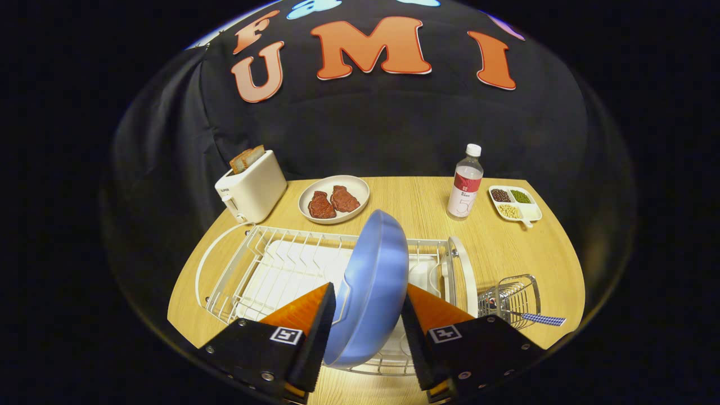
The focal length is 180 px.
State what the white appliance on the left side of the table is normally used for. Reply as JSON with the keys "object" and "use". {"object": "toaster", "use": "toasting bread"}
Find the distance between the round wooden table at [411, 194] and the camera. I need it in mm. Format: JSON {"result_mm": 497}
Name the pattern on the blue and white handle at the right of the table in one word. Checkered
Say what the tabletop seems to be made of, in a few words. Light-coloured wood
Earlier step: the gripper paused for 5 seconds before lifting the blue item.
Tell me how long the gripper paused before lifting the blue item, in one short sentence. The gripper paused for 5 seconds.
